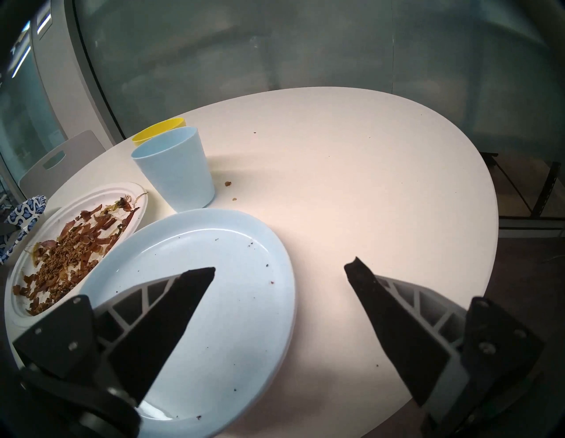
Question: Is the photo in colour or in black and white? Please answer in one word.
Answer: Colour

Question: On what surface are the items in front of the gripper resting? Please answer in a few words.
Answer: A rounded white table

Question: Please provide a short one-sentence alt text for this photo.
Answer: A robotic gripper is positioned above a table holding cups, a light-blue plate and a white plate of brown food scraps.

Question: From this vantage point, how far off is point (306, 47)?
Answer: 0.668 m.

